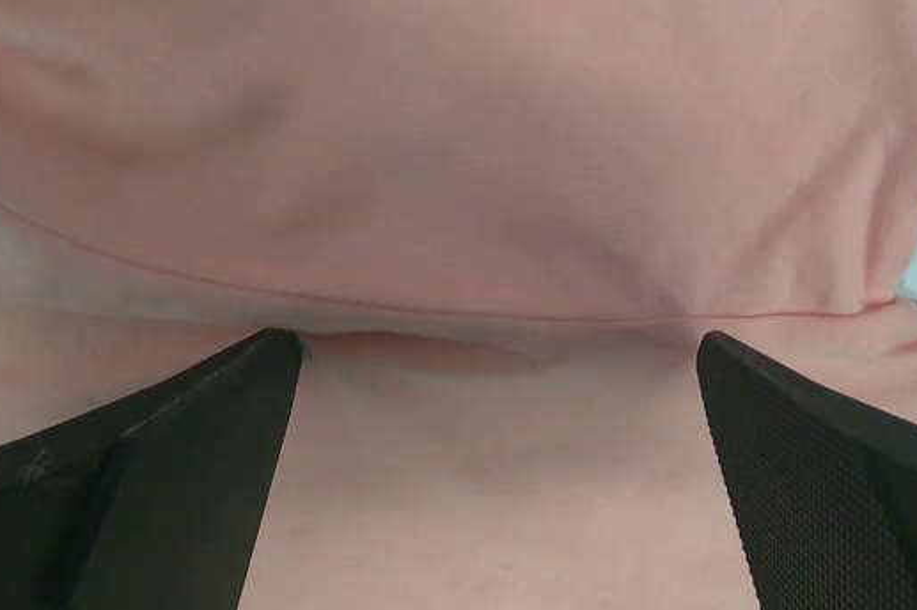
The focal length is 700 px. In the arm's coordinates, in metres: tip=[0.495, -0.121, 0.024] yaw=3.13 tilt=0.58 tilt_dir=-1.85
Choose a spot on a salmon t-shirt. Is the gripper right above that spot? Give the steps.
Salmon t-shirt: at (502, 114)
Going straight down, the gripper lands at: (488, 334)
Error right in the image ≈ 0.002 m
Error up in the image ≈ 0.048 m
Image right, in the arm's axes = (cos(yaw), sin(yaw)) = (cos(3.13), sin(3.13)) = (-1.000, 0.012)
Image up, in the arm's axes = (-sin(yaw), cos(yaw)) = (-0.012, -1.000)
Move = error right × image right + error up × image up = 0.002 × (-1.000, 0.012) + 0.048 × (-0.012, -1.000) = (-0.003, -0.048) m
Target = tip + move = (0.495, -0.121) + (-0.003, -0.048) = (0.492, -0.169) m
Distance to move = √((-0.003)² + (-0.048)²) = 0.048 m
Lined up (within 0.02 m)? 0.048 ≥ 0.02, so no
